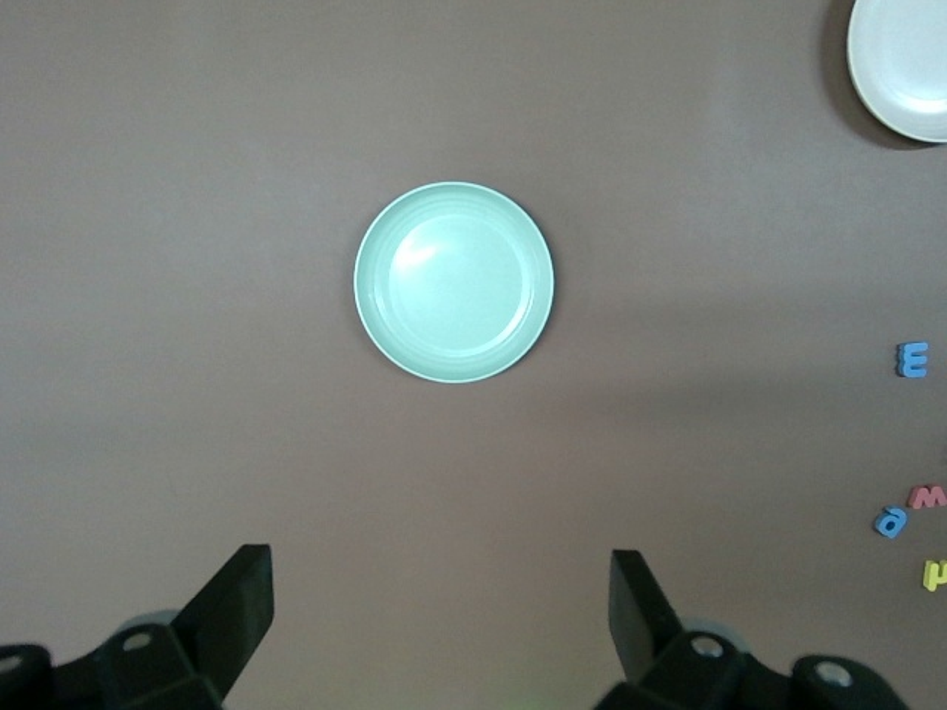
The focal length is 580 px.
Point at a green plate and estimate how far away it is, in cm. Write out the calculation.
Pixel: (452, 265)
Edge pixels: (453, 182), (453, 382)
Span in the image = 382 − 182 = 200 px
True span ≈ 20.0 cm
Depth = focal length × true span / span in the image = 580 × 20.0 / 200 = 58.0 cm
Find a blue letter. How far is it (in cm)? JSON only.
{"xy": [912, 363], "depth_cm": 59.9}
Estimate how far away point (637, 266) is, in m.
0.592
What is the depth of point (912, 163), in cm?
56.9
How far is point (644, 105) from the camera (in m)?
0.564
